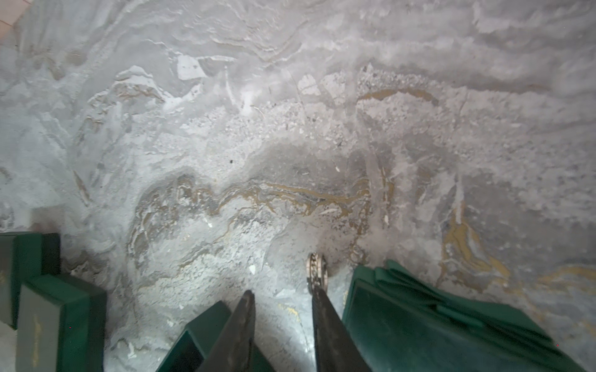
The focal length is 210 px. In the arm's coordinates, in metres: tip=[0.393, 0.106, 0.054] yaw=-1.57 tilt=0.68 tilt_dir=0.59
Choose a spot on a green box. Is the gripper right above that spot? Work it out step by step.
Green box: at (63, 304)
Spot straight below the gripper: (311, 276)
Error right in the picture ≈ -0.212 m
Error up in the picture ≈ -0.042 m
Picture right, in the arm's axes = (cos(yaw), sin(yaw)) = (cos(-1.57), sin(-1.57)) = (0.001, -1.000)
Picture up, in the arm's axes = (-sin(yaw), cos(yaw)) = (1.000, 0.001)
Move = error right × picture right + error up × picture up = -0.212 × (0.001, -1.000) + (-0.042) × (1.000, 0.001) = (-0.042, 0.212) m
Target = tip + move = (0.393, 0.106) + (-0.042, 0.212) = (0.351, 0.318) m
Distance to move = √((-0.042)² + 0.212²) = 0.216 m
Lined up (within 0.02 m)? 0.216 ≥ 0.02, so no
